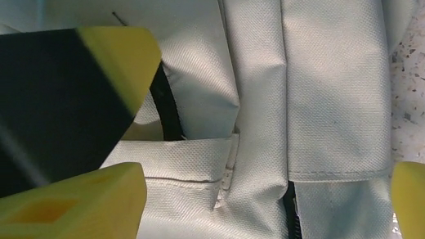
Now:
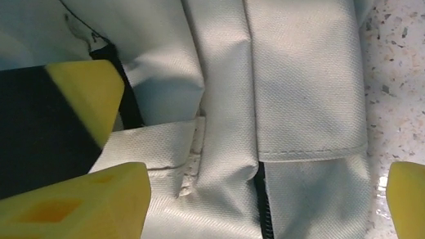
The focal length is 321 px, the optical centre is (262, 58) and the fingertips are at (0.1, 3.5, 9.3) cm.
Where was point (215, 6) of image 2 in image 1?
[256, 31]
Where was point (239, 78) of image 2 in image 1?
[273, 99]
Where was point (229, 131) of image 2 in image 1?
[261, 150]
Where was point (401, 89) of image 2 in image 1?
[422, 117]
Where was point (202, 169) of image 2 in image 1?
[233, 184]
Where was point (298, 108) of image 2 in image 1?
[329, 131]
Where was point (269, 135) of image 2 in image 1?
[300, 156]
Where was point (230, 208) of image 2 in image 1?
[259, 224]
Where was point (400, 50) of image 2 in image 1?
[423, 82]
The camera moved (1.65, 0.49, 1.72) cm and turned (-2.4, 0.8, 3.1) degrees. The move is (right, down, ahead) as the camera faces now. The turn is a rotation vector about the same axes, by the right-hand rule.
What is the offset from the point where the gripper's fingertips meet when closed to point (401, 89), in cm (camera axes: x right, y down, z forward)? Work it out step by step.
Same point in image 1: (422, 117)
Lens distortion: small
With the camera's turn undone = (422, 117) rotated by (2.4, -0.8, -3.1) degrees = (418, 94)
Shift in x = 418 − 401 = 17 px
Pixels from centre = 418 − 262 = 156 px
Depth = (focal length × move right − pixels from centre × move ahead) / shift = (321 × 1.65 − 156 × 1.72) / 17 = (529.65 − 268.32) / 17 = 261.33 / 17 = 15.4 cm
Right of the camera = (x − centre x) × depth / focal length = (401 − 262) × 15.4 / 321 = 6.7 cm
Down from the camera = (y − centre y) × depth / focal length = (89 − 58) × 15.4 / 321 = 1.5 cm
From the fingertips = (right, down, depth) − fingertips = (6.7, 1.5, 15.4) − (0.1, 3.5, 9.3) = (6.6, -2.0, 6.1) cm
If I closed now, would that point be between the fingertips? no
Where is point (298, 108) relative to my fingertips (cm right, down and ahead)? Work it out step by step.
Same point in image 1: (329, 131)
Lens distortion: small
With the camera's turn undone = (329, 131) rotated by (2.4, -0.8, -3.1) degrees = (327, 113)
Shift in x = 327 − 298 = 29 px
Pixels from centre = 327 − 262 = 65 px
Depth = (focal length × move right − pixels from centre × move ahead) / shift = (321 × 1.65 − 65 × 1.72) / 29 = (529.65 − 111.8) / 29 = 417.85 / 29 = 14.4 cm
Right of the camera = (x − centre x) × depth / focal length = (298 − 262) × 14.4 / 321 = 1.6 cm
Down from the camera = (y − centre y) × depth / focal length = (108 − 58) × 14.4 / 321 = 2.2 cm
From the fingertips = (right, down, depth) − fingertips = (1.6, 2.2, 14.4) − (0.1, 3.5, 9.3) = (1.5, -1.3, 5.1) cm
If I closed now, would that point be between the fingertips? no
